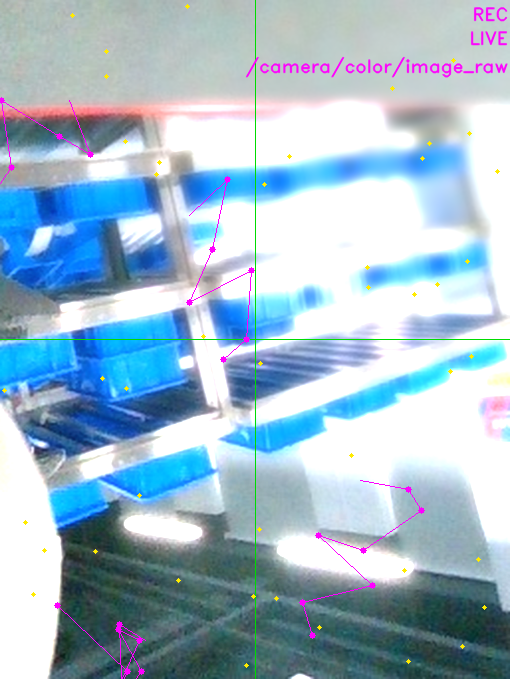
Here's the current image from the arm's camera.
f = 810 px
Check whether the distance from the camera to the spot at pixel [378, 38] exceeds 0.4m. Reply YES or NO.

YES

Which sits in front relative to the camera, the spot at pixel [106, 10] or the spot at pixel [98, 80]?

the spot at pixel [106, 10]

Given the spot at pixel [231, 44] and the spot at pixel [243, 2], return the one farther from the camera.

the spot at pixel [231, 44]

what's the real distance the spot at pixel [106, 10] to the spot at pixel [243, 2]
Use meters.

0.101m

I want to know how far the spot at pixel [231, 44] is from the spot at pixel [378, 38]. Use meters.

0.149m

